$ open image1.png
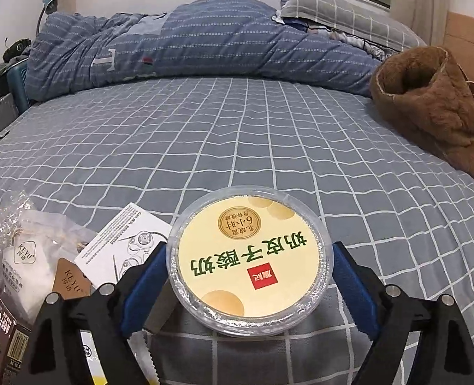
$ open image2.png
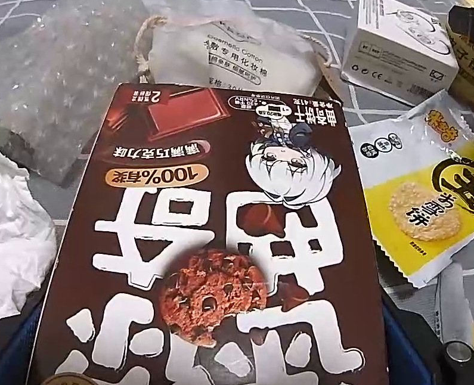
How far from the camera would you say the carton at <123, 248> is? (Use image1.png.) 0.130 meters
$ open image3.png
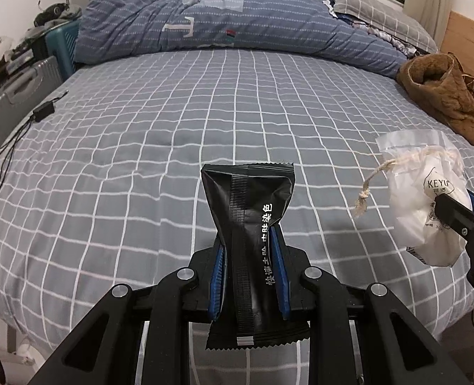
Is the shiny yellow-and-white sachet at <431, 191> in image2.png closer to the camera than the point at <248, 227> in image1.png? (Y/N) N
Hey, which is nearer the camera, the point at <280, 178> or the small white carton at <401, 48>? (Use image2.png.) The point at <280, 178>
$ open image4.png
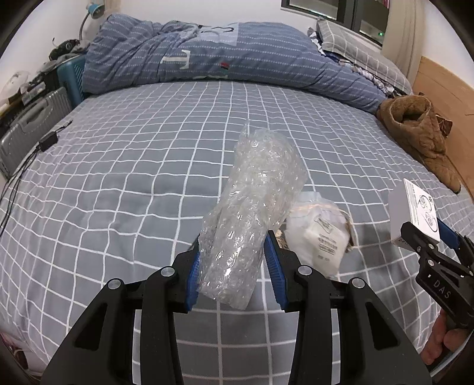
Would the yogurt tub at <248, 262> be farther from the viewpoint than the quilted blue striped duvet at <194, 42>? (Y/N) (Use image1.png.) N
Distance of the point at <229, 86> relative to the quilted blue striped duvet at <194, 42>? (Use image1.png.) 0.195 meters
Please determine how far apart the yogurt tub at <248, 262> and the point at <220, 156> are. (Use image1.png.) 0.205 meters
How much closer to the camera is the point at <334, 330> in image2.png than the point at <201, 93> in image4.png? 0.458 meters
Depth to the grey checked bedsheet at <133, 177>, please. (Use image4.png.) 0.250 meters
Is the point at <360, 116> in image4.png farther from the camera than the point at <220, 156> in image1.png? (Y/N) Y
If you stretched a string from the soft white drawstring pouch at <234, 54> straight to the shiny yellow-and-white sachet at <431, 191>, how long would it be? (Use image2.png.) 0.116 meters
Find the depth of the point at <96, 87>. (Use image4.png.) 0.516 meters
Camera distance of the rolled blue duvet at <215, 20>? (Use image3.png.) 0.603 meters
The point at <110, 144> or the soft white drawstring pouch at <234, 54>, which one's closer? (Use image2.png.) The point at <110, 144>
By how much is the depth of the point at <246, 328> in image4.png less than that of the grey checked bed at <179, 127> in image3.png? 0.207 meters
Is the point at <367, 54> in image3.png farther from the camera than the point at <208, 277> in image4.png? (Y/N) Y
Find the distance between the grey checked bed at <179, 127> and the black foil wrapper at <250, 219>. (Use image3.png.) 0.277 meters
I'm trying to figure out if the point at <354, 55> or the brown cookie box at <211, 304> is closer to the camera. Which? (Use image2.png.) The brown cookie box at <211, 304>
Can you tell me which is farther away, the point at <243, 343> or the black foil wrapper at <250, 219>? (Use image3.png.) The black foil wrapper at <250, 219>
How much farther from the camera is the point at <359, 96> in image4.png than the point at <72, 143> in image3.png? 0.284 meters
